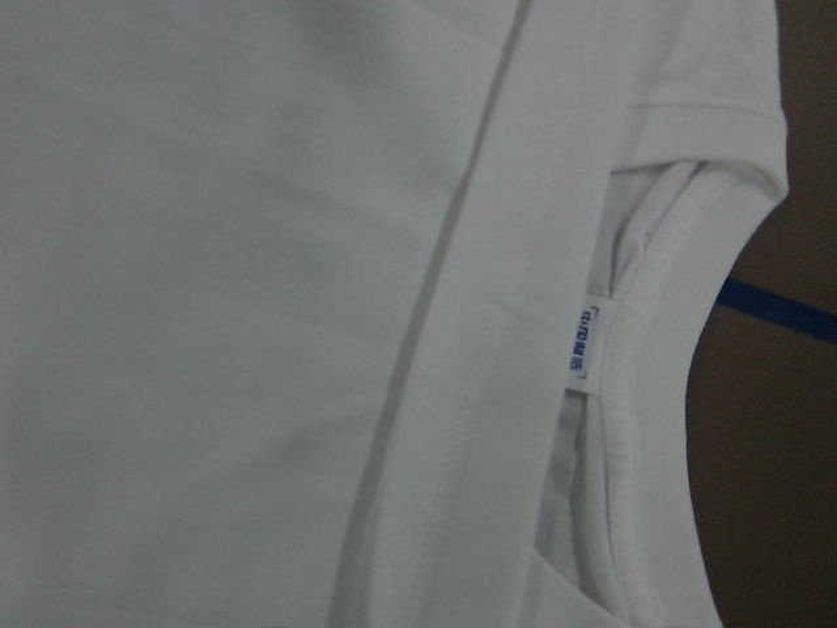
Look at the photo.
Q1. depth from camera for the small neck label
Roughly is fine. Write numbers in words.
A1. nineteen centimetres

Q2. If you measured the small neck label with a tape, what would you get along its longest side? Roughly is fine. Write numbers in words.
A2. three centimetres

